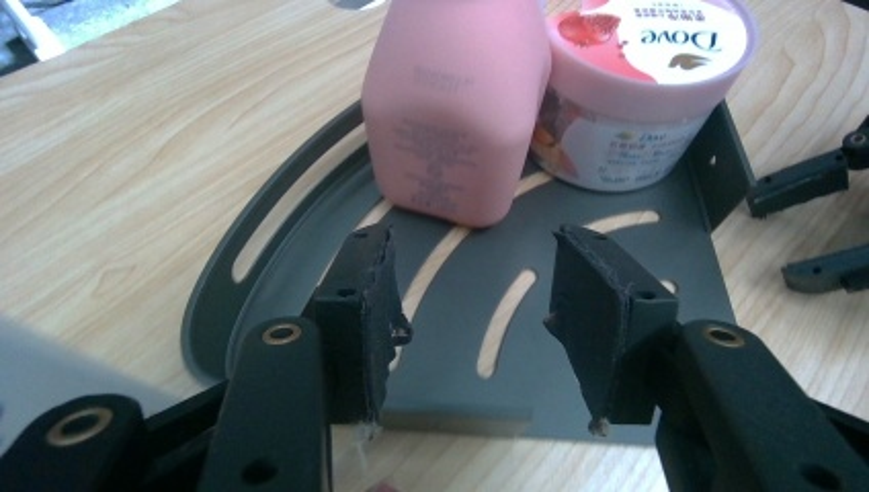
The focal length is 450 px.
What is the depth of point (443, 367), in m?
0.186
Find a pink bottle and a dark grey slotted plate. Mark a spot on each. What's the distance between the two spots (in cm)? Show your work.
Pink bottle: at (458, 76), depth ~ 15.5 cm
Dark grey slotted plate: at (523, 402), depth ~ 17.8 cm
Difference across the image ~ 12.5 cm
Depth difference = 17.8 - 15.5 = 2.3 cm
Straight-line distance = sqrt(difference across the image**2 + depth difference**2) = sqrt(12.5**2 + 2.3**2) = 12.7 cm
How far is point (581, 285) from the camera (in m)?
0.091
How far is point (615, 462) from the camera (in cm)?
16.8
